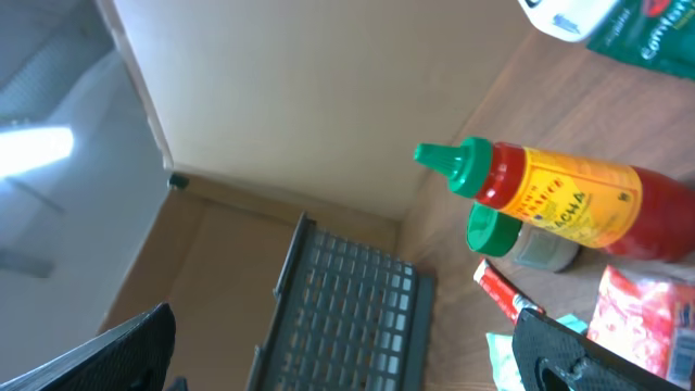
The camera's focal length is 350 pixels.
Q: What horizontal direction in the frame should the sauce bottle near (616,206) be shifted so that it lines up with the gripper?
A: Left.
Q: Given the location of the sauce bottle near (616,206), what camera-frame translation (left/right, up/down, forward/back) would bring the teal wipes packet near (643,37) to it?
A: 3.2 inches left, then 5.4 inches down, then 3.0 inches back.
